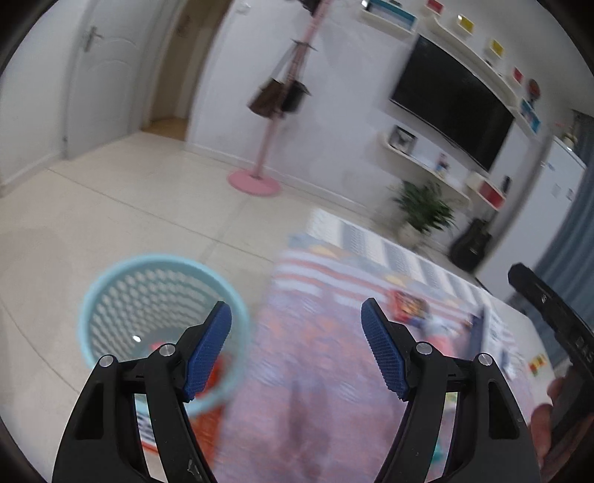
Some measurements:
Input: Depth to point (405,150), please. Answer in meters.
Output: Roughly 1.461 meters.
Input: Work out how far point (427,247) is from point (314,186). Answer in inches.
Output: Just about 46.0 inches.
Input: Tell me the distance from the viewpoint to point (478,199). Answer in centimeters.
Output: It's roughly 158.6 centimeters from the lens.
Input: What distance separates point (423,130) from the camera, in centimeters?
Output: The camera is 136.9 centimeters from point (423,130).
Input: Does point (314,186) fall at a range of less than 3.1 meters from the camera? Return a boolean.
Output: true
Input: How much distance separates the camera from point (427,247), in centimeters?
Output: Roughly 186.4 centimeters from the viewpoint.
